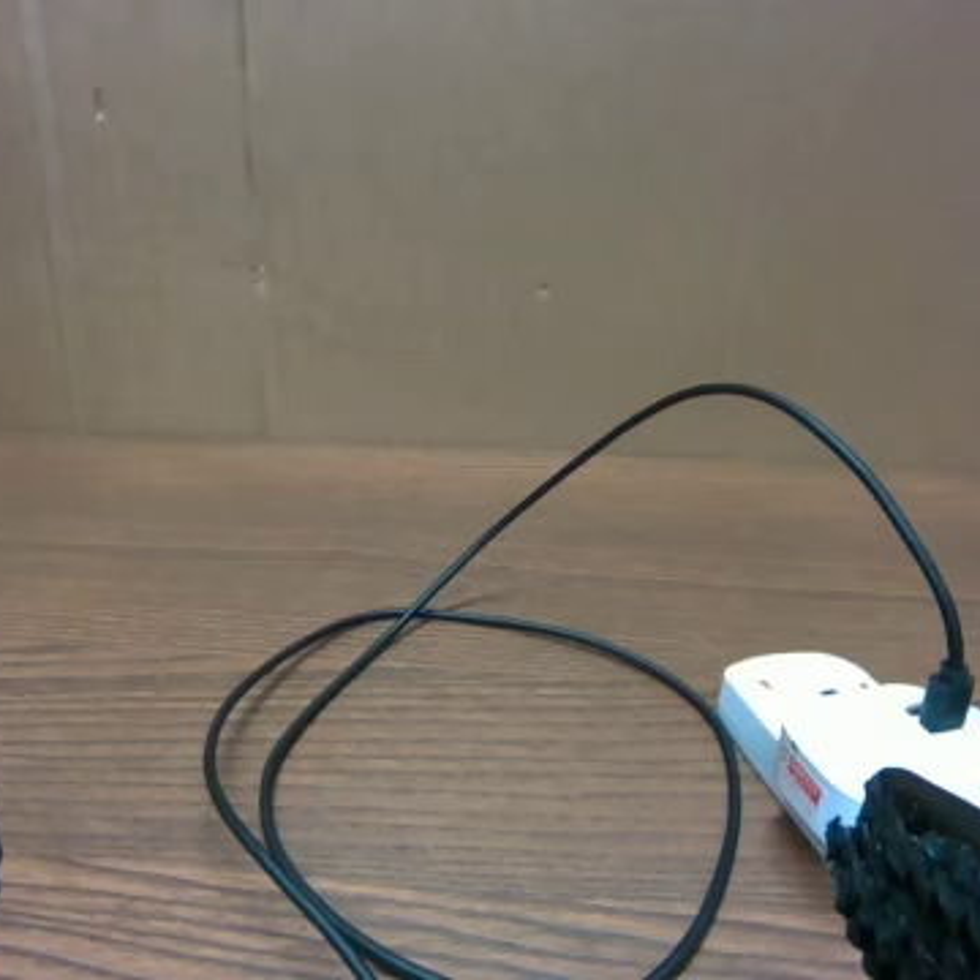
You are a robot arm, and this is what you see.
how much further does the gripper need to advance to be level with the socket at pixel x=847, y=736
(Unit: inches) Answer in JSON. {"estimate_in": 6.4}
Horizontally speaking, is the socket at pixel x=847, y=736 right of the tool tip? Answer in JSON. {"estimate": true}
